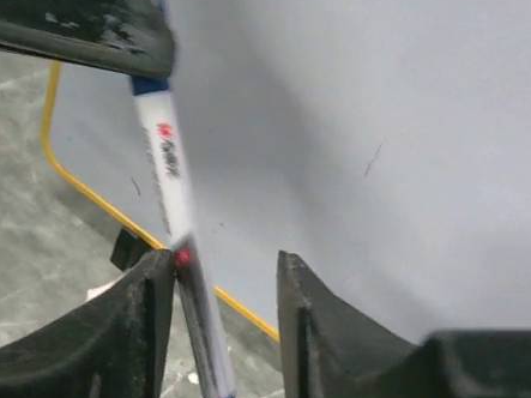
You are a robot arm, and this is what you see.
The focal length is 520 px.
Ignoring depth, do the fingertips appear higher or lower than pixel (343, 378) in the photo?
higher
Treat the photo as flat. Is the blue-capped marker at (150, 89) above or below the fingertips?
above
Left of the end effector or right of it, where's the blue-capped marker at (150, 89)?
left
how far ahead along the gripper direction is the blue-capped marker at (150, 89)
3.1 cm
